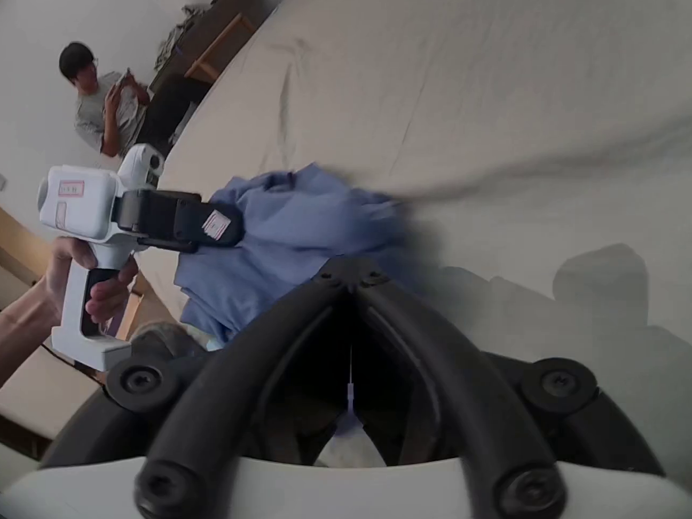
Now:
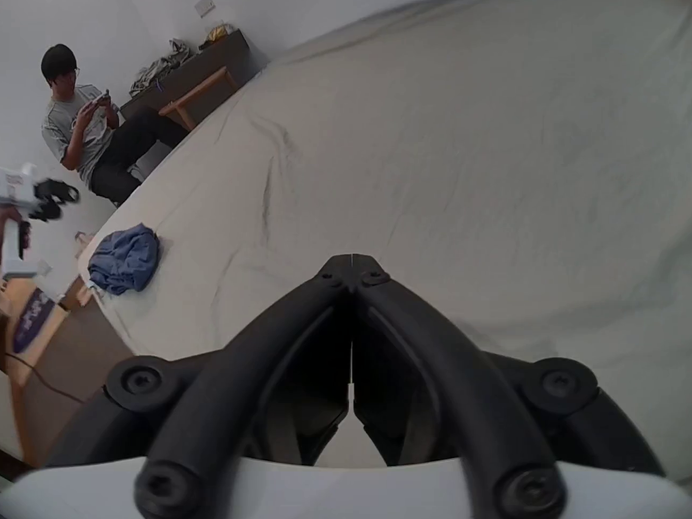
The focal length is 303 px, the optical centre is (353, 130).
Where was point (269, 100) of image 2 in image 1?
[285, 23]
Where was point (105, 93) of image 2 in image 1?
[126, 73]
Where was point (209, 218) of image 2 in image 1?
[231, 142]
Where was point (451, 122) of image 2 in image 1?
out of view
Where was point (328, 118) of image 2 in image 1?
[342, 12]
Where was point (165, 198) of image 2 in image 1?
[195, 144]
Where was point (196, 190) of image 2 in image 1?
[221, 124]
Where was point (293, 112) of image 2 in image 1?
[308, 22]
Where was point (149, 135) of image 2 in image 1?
[181, 101]
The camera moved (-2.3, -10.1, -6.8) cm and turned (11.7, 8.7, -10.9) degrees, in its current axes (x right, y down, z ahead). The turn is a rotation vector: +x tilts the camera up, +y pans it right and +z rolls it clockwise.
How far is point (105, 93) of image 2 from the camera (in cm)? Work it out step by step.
Same point in image 1: (126, 73)
Lens distortion: too large to triangulate
Estimated depth: about 122.6 cm
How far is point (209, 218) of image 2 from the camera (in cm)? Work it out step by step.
Same point in image 1: (231, 142)
Lens distortion: too large to triangulate
Estimated depth: about 55.4 cm
